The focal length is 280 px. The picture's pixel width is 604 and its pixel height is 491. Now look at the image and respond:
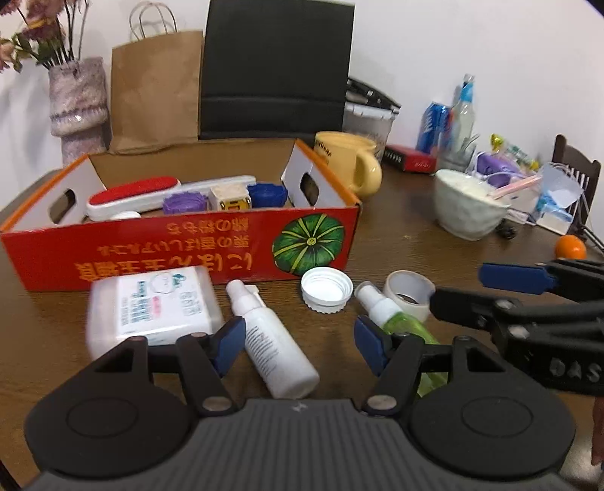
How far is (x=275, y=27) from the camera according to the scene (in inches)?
14.12

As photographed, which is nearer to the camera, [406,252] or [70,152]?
[406,252]

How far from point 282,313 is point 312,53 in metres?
0.425

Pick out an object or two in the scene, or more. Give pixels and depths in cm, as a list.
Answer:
- white spray bottle (272, 344): 15.9 cm
- red lint brush (132, 193): 29.5 cm
- red cardboard box (181, 249): 19.7 cm
- white cap (325, 289): 21.7 cm
- white rectangular bottle (151, 306): 14.5 cm

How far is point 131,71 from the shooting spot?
392 millimetres

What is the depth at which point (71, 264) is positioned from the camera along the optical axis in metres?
0.176

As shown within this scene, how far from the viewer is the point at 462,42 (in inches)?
18.31

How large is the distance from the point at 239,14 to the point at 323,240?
0.419 meters

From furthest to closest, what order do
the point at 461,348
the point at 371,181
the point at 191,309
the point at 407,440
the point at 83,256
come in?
the point at 371,181
the point at 83,256
the point at 191,309
the point at 461,348
the point at 407,440

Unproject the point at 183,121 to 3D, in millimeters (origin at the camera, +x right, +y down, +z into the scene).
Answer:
(-217, -239, 448)

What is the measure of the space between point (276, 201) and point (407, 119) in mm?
463

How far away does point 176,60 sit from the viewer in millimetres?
394

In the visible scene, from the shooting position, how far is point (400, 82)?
0.536 meters

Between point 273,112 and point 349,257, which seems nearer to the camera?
point 349,257

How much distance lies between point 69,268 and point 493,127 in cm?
93.4

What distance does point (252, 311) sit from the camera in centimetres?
17.9

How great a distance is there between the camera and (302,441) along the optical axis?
0.047m

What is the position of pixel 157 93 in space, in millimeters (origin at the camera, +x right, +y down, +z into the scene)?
(-268, -296, 418)
